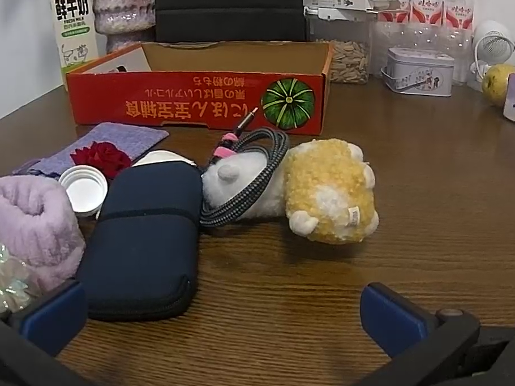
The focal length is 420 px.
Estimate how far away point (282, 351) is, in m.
0.209
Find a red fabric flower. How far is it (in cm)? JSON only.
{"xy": [106, 157], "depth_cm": 35.8}
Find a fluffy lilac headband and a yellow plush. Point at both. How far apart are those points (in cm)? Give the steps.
Fluffy lilac headband: at (21, 223), depth ≈ 23.4 cm
Yellow plush: at (329, 184), depth ≈ 24.0 cm
Difference in the image plane ≈ 18.6 cm
Depth difference = 24.0 − 23.4 = 0.6 cm
Total distance = √(difference in the image plane² + depth difference²) = √(18.6² + 0.6²) = 18.6 cm
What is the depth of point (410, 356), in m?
0.069
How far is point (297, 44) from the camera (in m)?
0.636
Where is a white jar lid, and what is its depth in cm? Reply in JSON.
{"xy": [84, 182], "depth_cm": 33.6}
